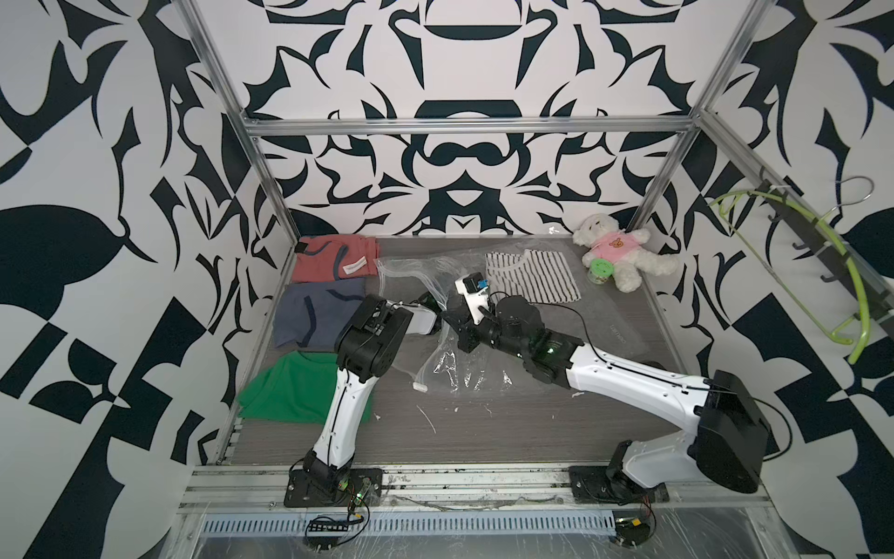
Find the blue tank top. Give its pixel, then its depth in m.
(308, 315), 0.998 m
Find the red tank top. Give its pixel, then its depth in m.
(340, 257), 1.117 m
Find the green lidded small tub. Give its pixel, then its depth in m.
(599, 272), 1.076 m
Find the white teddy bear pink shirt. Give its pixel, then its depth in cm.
(627, 254), 107.7 cm
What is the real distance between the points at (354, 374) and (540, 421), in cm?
49.1
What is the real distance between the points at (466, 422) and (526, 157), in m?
0.747
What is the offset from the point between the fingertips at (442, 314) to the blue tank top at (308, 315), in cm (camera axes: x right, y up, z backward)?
-38.1, -3.3, -24.9
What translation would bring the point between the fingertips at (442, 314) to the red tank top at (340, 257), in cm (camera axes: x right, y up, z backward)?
-33.0, 13.7, -36.8
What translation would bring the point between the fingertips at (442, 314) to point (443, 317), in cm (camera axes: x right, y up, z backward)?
0.2, -0.6, 0.5
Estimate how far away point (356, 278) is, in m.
1.096
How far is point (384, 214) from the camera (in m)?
1.193
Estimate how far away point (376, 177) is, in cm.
108.1
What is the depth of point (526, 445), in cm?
81.3
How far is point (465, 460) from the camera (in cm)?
79.2
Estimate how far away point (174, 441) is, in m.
0.724
